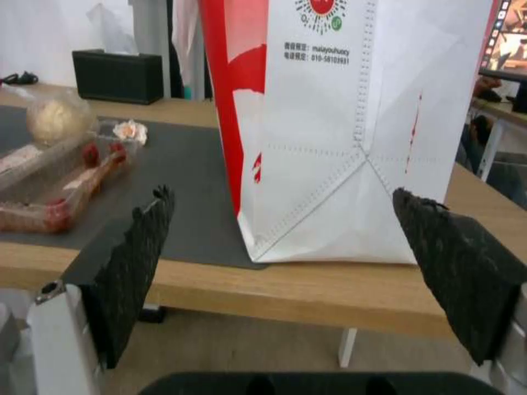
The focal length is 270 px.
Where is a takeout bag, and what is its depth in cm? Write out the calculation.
Position in the image: (352, 142)
Opposite edges: (220, 132), (461, 132)
Size in pixels = 461 - 220 = 241 px
Real size ≈ 24.1 cm
Depth = focal length · real size / size in pixels = 270 · 24.1 / 241 = 27.0 cm
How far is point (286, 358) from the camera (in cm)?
117.5
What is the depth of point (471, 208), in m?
0.433
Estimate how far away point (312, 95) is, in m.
0.236
